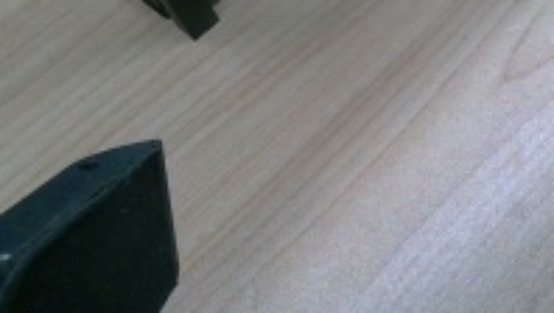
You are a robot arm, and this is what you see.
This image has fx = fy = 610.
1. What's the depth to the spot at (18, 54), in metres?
0.212 metres
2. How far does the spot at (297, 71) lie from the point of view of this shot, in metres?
0.162 metres
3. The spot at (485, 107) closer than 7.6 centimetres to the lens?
No
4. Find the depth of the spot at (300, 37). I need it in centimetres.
17.0 centimetres
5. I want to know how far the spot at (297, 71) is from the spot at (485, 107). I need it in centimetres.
5.2 centimetres
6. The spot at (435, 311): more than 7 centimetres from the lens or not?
Yes
